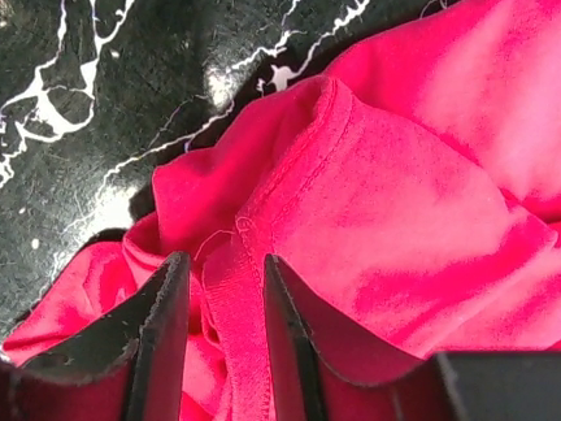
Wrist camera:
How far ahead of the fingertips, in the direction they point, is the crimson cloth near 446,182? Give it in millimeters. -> 36 mm
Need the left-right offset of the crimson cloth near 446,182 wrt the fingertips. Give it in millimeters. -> Right: 77 mm
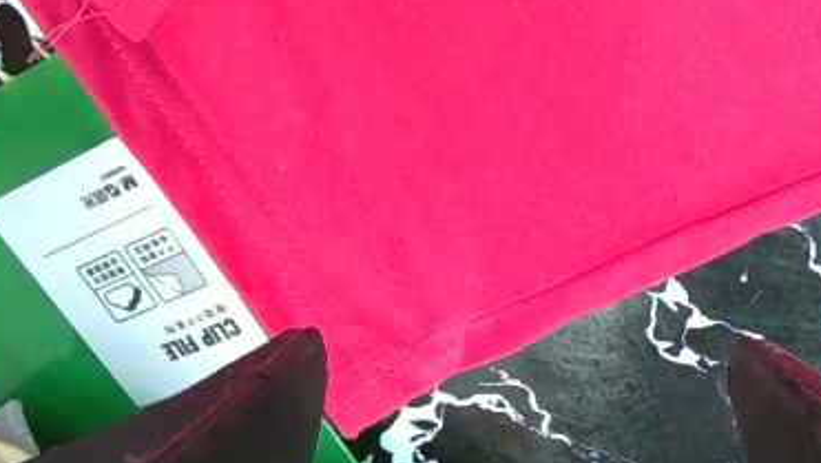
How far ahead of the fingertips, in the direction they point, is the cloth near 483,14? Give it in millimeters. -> 97 mm
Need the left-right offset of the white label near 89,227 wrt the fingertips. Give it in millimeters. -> Left: 117 mm
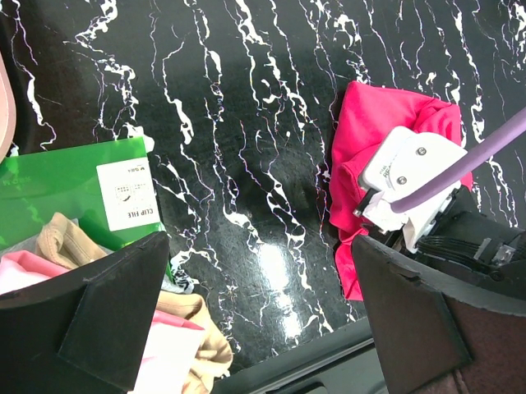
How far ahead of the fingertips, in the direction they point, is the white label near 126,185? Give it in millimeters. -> 148 mm
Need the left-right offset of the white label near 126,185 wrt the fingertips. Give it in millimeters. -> Left: 144 mm
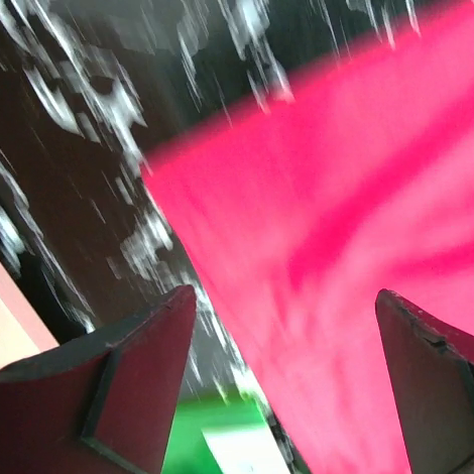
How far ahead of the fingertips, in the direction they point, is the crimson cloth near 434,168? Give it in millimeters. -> 82 mm
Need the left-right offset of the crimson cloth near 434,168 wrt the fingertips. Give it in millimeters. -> Right: 76 mm
